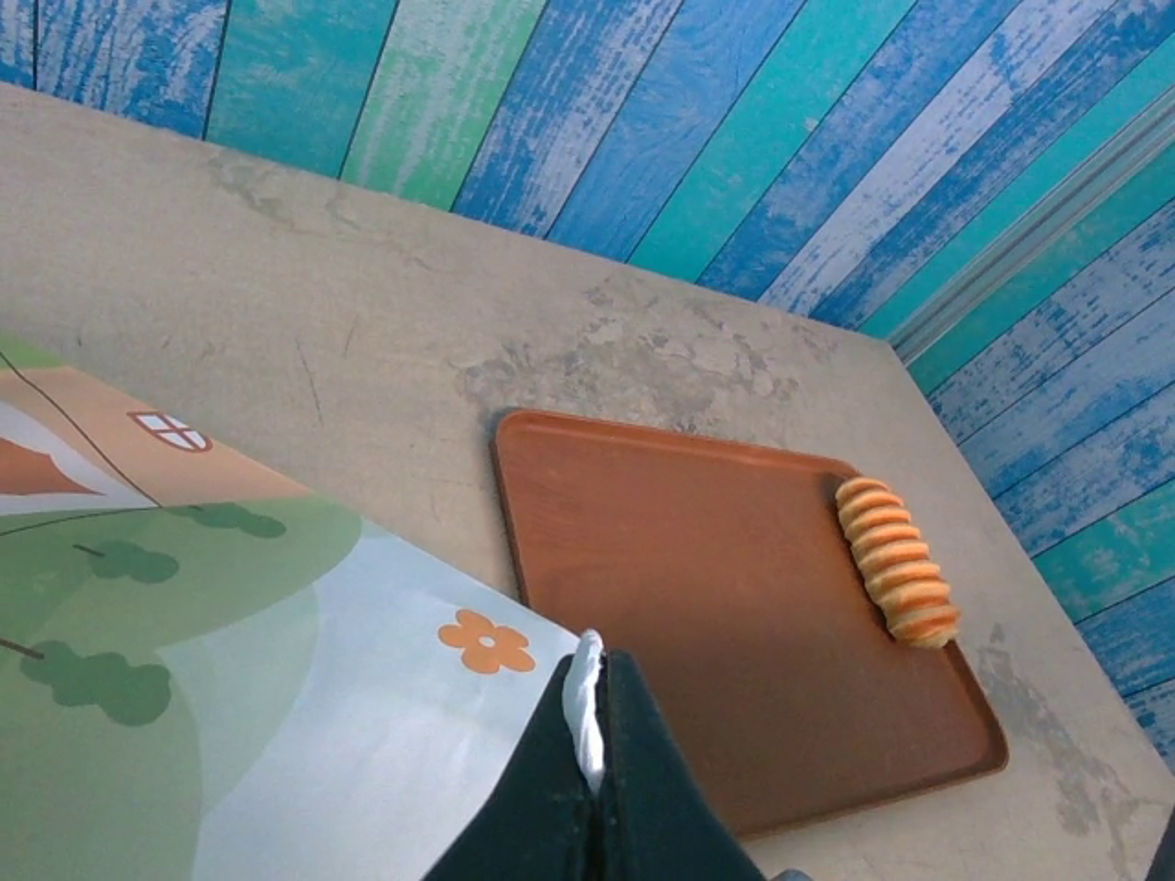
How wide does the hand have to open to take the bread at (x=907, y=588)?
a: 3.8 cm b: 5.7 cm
b

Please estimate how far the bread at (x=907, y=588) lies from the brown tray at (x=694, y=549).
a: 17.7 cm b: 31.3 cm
a

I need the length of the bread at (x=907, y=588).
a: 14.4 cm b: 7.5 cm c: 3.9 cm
a

